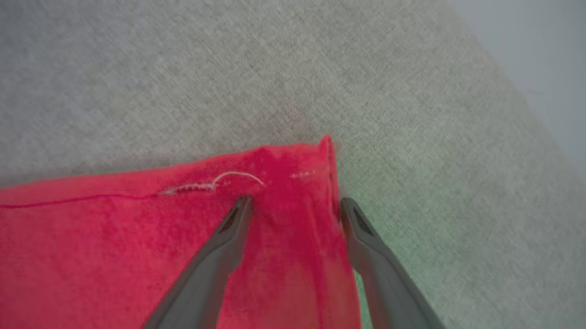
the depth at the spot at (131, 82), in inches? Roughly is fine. 4
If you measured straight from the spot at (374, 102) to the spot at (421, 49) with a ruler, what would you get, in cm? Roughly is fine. 3
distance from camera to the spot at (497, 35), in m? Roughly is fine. 0.11
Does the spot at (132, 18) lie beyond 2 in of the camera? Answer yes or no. yes
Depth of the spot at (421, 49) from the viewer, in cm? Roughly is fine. 10
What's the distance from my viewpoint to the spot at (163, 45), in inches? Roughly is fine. 4
